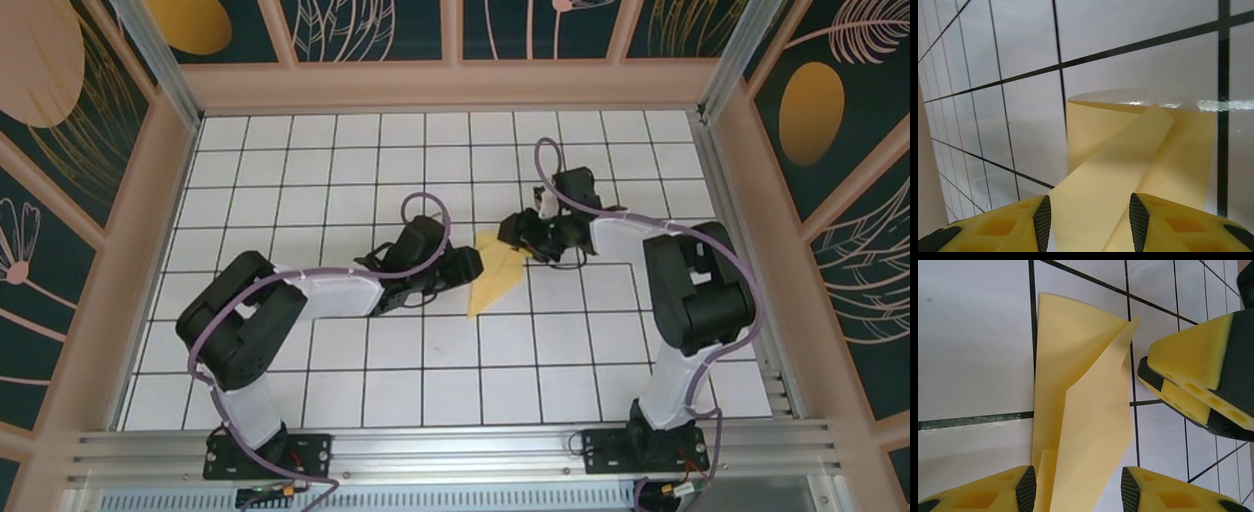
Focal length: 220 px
Question: Is the paper at 1082,422 at a distance of less than 3 centimetres from the tips of the gripper fingers? Return a boolean.
Answer: false

